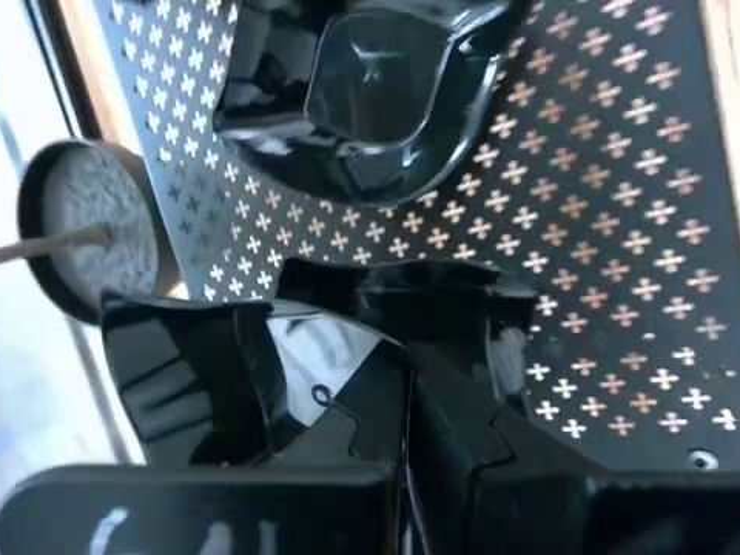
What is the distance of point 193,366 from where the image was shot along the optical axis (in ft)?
0.415

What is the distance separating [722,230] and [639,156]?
3.4cm

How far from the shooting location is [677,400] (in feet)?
0.556

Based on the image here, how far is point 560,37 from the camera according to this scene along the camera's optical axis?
0.156 metres

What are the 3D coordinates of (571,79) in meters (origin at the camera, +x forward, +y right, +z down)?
(0.158, 0.063, -0.062)

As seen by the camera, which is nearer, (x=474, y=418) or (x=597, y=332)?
(x=474, y=418)

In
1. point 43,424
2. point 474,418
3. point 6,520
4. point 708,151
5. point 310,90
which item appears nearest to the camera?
point 6,520

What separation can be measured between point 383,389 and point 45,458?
8.097 ft

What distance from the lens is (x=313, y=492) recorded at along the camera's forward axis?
3.4 cm

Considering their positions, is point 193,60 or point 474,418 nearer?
point 474,418

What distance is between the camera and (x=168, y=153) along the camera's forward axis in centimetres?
22.4

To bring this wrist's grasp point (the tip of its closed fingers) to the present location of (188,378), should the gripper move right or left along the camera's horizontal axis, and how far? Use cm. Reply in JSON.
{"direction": "left", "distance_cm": 5.5}

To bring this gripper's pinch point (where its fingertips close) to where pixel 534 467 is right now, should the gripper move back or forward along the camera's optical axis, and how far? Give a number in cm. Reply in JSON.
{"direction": "back", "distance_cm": 5.1}

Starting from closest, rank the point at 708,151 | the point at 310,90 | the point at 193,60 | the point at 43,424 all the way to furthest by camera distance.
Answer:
the point at 708,151
the point at 310,90
the point at 193,60
the point at 43,424

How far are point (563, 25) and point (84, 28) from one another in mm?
387

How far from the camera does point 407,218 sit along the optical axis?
18.9 centimetres

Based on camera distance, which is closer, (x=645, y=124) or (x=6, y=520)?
(x=6, y=520)

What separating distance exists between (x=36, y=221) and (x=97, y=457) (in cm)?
189.8

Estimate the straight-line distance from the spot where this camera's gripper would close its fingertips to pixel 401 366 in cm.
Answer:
1.8

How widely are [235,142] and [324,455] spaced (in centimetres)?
14.1

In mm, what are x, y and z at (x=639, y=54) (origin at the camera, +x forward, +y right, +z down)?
(150, 81, -67)

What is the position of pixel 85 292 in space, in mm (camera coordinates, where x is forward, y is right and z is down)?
(339, -196, 10)

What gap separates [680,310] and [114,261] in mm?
312

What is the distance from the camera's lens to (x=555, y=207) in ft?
0.554

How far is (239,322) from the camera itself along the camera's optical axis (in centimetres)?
12.4

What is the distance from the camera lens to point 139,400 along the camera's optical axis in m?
0.127

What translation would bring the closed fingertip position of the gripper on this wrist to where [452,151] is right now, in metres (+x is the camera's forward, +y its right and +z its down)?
(0.044, 0.016, -0.058)
